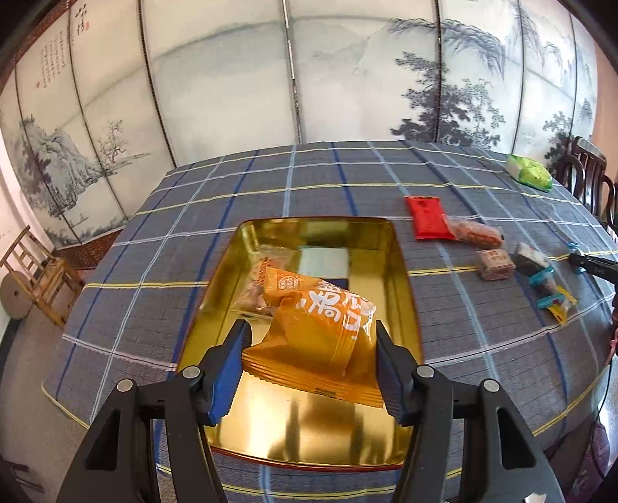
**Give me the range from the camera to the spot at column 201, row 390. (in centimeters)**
about 6.5 cm

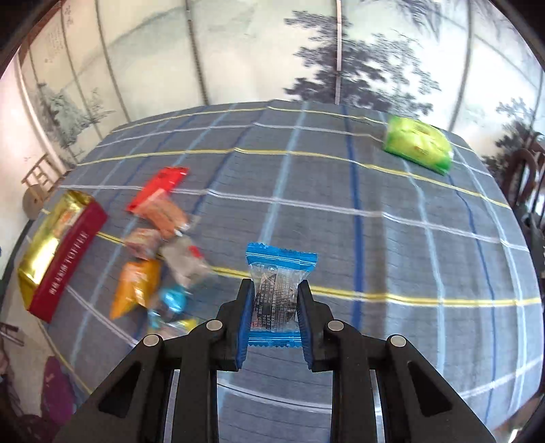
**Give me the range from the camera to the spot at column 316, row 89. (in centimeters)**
about 56.9 cm

